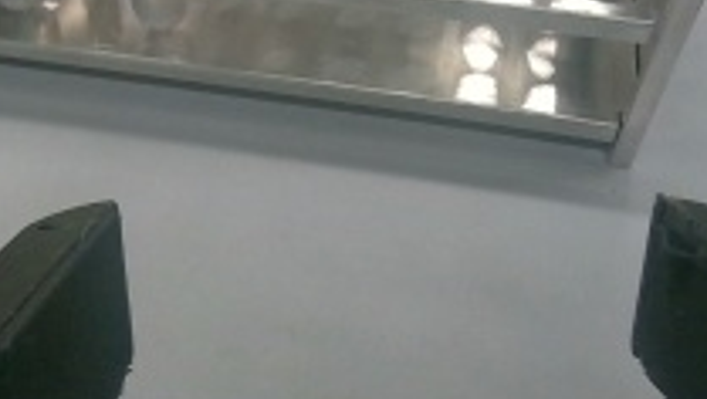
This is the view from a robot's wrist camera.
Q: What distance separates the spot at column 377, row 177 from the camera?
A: About 0.195 m
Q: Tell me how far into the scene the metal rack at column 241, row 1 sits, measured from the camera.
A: About 0.198 m
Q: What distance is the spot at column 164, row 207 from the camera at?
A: About 0.186 m
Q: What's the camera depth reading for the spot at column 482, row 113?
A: About 0.199 m
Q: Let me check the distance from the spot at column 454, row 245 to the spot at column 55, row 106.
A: About 0.122 m
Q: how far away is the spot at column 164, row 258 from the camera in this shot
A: About 0.175 m
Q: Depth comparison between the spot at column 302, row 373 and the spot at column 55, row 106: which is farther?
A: The spot at column 55, row 106
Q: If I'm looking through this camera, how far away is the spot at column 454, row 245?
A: About 0.180 m
